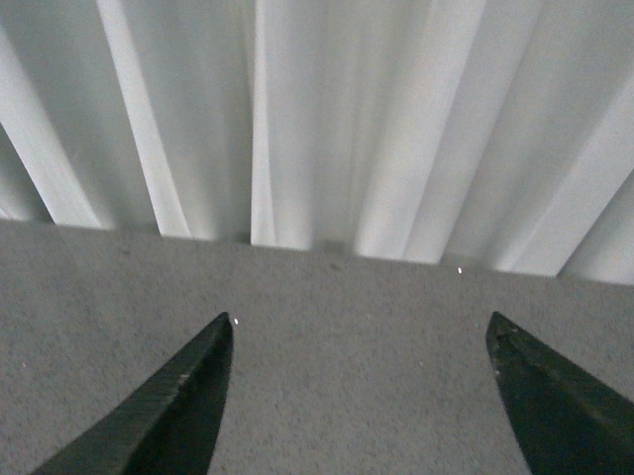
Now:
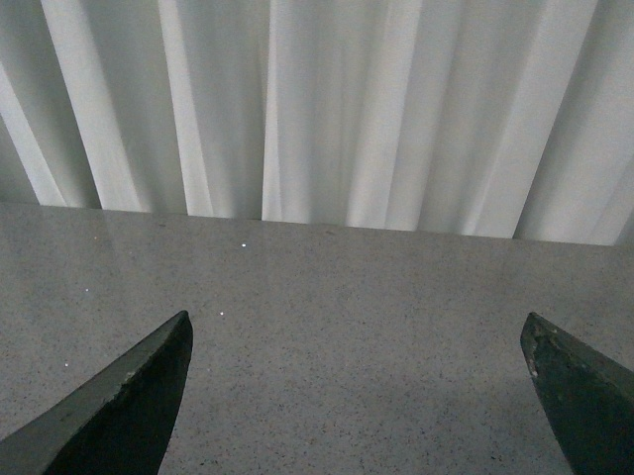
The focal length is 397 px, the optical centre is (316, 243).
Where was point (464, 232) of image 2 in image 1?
[499, 268]
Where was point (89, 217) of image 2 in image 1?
[37, 236]
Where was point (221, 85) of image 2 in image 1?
[190, 84]
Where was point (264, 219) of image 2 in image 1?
[254, 243]
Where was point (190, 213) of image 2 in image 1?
[162, 232]
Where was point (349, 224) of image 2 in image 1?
[358, 255]
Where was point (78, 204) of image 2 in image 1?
[23, 217]
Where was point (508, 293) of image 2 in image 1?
hidden
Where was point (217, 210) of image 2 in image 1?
[195, 232]
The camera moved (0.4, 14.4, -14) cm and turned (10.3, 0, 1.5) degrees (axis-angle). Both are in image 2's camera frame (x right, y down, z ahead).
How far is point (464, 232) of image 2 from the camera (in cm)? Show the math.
Same point in image 1: (499, 268)
Lens distortion: small
Corrected for the turn = (499, 268) rotated by (-10.3, 0, -1.5) degrees = (506, 336)
Disparity in y = 336 − 232 = 104 px
Pixels from centre = 336 − 243 = 93 px
Depth = (focal length × move down − pixels from centre × move ahead) / disparity = (397 × 14.4 − 93 × (-14)) / 104 = (5716.8 − (-1302)) / 104 = 7018.8 / 104 = 67.5 cm
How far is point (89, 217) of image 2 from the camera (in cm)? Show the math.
Same point in image 1: (37, 236)
Lens distortion: small
Corrected for the turn = (37, 236) rotated by (-10.3, 0, -1.5) degrees = (34, 315)
Disparity in y = 315 − 217 = 98 px
Pixels from centre = 315 − 243 = 72 px
Depth = (focal length × move down − pixels from centre × move ahead) / disparity = (397 × 14.4 − 72 × (-14)) / 98 = (5716.8 − (-1008)) / 98 = 6724.8 / 98 = 68.6 cm
